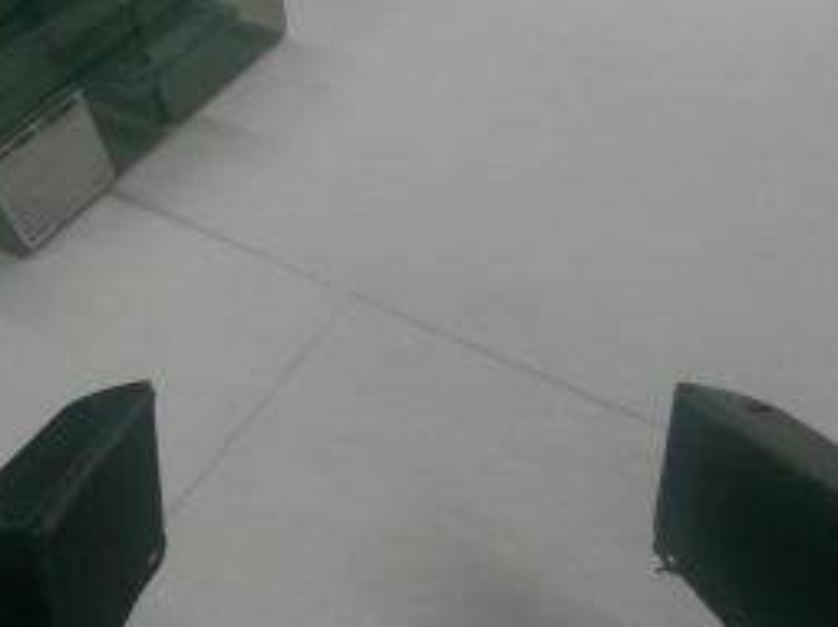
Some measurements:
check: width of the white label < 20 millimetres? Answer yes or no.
no
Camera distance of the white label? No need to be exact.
about 189 millimetres
